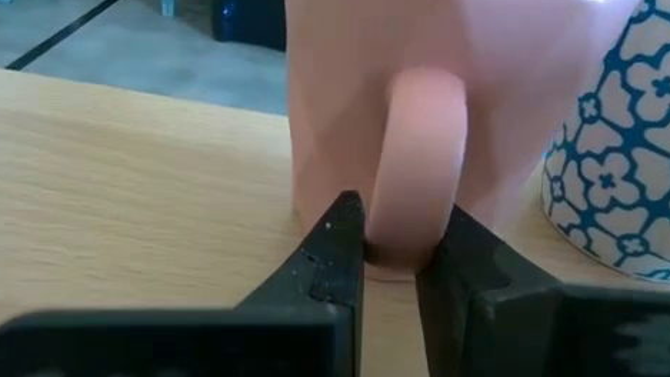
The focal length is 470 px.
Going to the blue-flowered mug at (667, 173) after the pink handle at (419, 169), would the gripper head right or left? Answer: right
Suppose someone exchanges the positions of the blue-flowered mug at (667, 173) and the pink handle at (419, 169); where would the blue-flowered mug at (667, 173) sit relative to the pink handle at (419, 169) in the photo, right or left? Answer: left
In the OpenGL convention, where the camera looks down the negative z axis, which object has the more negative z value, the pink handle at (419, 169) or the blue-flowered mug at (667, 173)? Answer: the blue-flowered mug
